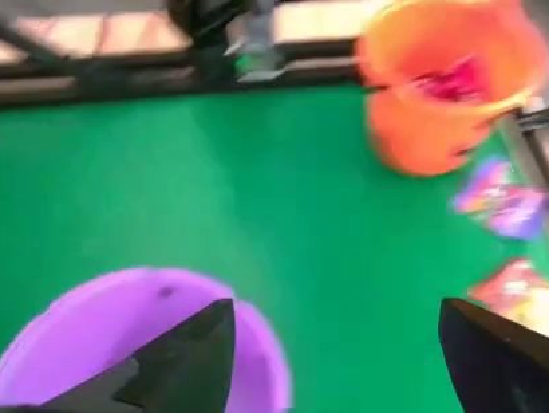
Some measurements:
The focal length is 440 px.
**Does the purple packet @ (517, 219) appear somewhere other than right of the photo's centre?**
no

**If this image were split down the middle into two tiles, which tile would hold the part of the purple bucket @ (118, 310), left or right?**
left

